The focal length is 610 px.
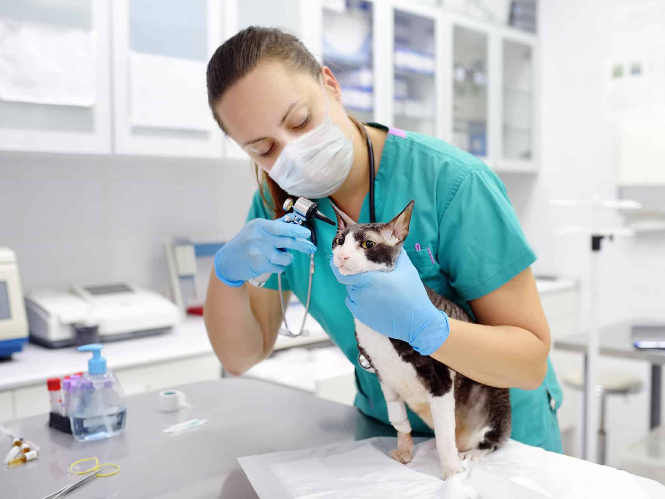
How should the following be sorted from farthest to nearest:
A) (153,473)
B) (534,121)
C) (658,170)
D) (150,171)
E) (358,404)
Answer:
(534,121) → (658,170) → (150,171) → (358,404) → (153,473)

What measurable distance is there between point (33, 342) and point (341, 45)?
5.66ft

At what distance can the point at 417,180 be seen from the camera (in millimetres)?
1043

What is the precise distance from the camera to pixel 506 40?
3.47 metres

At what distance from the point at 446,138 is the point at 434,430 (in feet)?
8.11

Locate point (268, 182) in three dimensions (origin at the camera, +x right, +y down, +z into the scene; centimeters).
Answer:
(-12, -13, 118)

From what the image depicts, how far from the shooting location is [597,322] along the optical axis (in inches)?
84.5

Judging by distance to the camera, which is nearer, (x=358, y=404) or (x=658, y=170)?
(x=358, y=404)

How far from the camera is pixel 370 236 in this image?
827mm

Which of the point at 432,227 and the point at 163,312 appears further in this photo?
the point at 163,312

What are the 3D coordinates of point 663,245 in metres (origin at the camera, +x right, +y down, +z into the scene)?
(1.73, -0.02, 3.17)

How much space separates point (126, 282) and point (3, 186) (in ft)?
1.88

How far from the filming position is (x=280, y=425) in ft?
3.80

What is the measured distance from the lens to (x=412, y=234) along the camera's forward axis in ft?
3.35

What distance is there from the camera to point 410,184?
3.44 ft

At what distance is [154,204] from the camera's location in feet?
8.45

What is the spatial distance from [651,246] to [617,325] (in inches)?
29.6

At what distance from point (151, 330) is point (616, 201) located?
2472 mm

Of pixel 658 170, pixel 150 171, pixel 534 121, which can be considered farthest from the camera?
pixel 534 121

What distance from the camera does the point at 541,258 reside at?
3780 millimetres

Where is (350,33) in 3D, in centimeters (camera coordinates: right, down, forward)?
(8, -97, 274)

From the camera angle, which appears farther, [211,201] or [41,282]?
[211,201]

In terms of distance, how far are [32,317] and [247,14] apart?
53.8 inches
